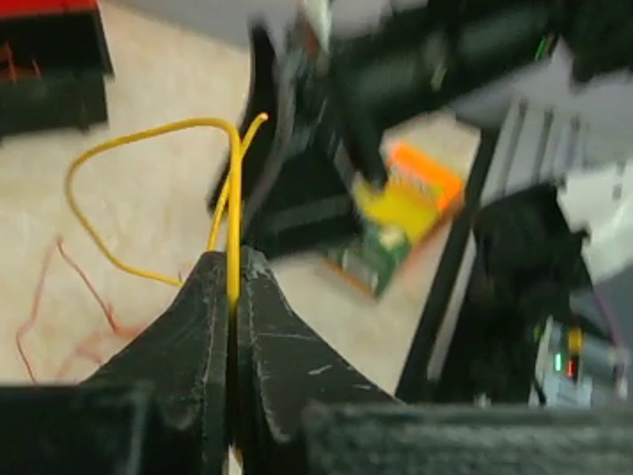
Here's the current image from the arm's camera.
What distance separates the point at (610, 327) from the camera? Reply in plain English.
From the viewpoint of this photo, the point at (610, 327) is 0.651 m away.

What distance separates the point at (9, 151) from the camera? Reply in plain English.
From the viewpoint of this photo, the point at (9, 151) is 0.668 m away.

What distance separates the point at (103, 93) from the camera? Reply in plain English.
From the viewpoint of this photo, the point at (103, 93) is 0.666 m away.

